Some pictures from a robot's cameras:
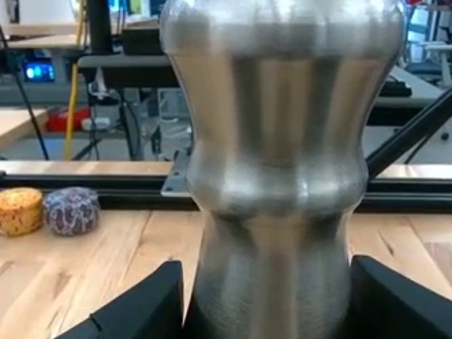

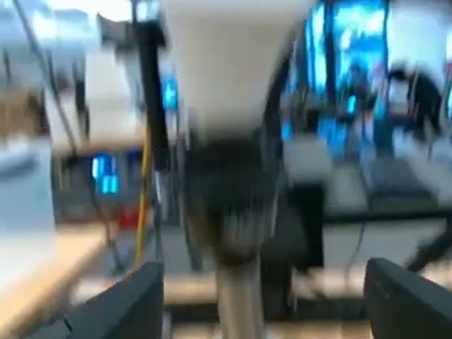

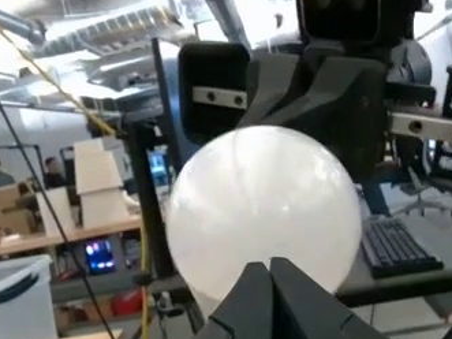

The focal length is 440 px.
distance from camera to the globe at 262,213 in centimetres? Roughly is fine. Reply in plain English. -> Depth: 13 centimetres.
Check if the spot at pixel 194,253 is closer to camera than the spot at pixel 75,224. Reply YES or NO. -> YES
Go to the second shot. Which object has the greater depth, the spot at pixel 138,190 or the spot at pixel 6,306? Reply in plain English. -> The spot at pixel 138,190 sits farther back.
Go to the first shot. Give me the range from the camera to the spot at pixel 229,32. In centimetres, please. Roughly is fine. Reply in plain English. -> Maybe 7 centimetres.
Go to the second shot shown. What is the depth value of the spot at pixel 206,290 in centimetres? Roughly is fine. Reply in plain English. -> Its depth is about 82 centimetres.
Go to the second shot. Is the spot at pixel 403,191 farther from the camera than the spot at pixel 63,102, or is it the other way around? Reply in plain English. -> The spot at pixel 63,102.
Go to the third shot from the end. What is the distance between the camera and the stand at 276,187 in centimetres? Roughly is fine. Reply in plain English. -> I'd say 8 centimetres.
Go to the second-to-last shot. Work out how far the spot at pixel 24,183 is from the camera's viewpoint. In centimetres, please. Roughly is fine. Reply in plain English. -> Roughly 90 centimetres.
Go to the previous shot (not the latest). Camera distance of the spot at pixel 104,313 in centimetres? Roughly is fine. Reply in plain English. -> Estimated at 7 centimetres.
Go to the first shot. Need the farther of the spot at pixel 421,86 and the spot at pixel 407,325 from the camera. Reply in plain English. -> Probably the spot at pixel 421,86.
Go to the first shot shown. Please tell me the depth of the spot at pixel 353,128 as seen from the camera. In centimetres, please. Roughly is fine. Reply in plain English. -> About 8 centimetres.
